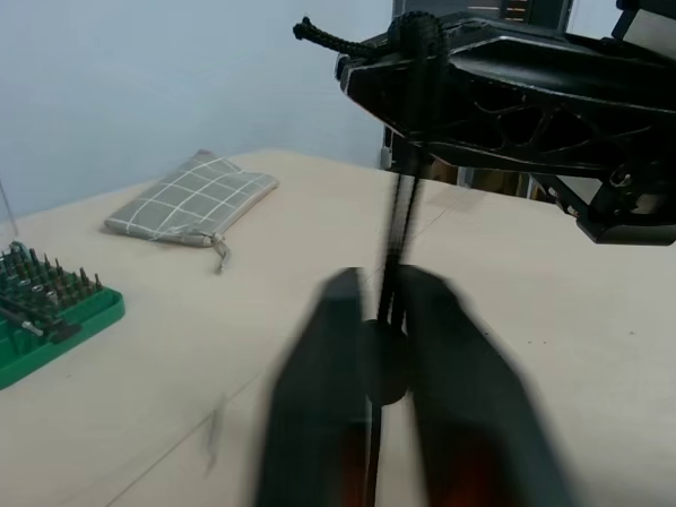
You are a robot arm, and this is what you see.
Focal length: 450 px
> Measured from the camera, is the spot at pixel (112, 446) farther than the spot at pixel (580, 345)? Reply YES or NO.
NO
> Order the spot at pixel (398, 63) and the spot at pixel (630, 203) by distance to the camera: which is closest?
The spot at pixel (398, 63)
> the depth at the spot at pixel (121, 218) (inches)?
18.4 inches
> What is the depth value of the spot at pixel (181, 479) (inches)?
8.7 inches
